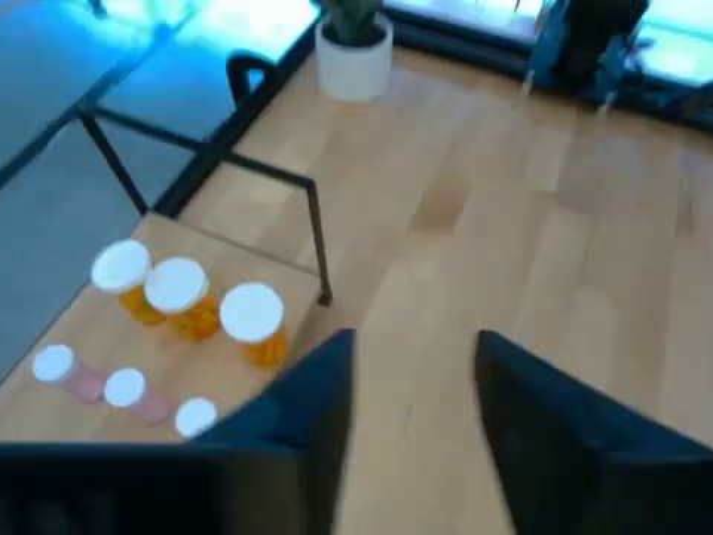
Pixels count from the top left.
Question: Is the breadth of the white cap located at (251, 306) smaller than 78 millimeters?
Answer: Yes.

